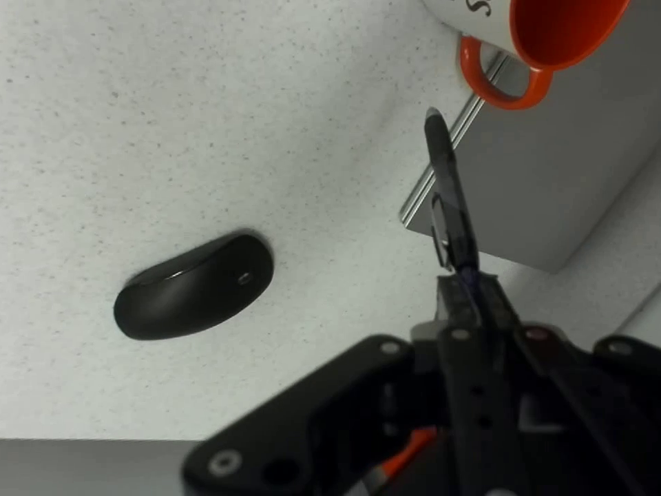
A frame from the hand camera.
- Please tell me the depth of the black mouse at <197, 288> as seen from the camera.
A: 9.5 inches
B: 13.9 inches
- B
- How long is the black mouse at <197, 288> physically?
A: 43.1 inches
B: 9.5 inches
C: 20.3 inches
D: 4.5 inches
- D
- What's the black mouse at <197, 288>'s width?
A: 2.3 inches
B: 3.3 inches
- A
